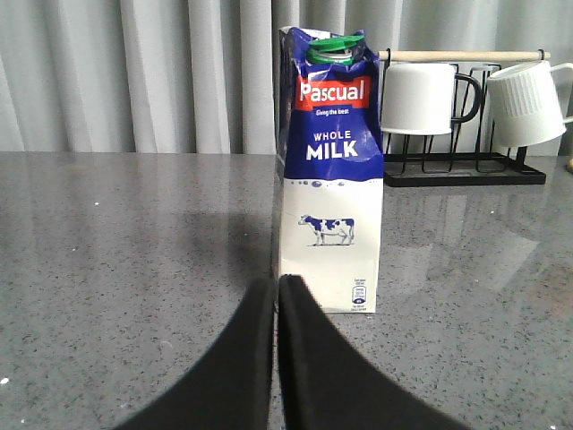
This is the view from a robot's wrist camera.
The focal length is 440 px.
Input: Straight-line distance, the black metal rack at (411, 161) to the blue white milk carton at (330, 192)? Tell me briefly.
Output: Roughly 47 centimetres in a straight line.
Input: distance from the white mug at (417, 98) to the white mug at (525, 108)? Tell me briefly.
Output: ~14 centimetres
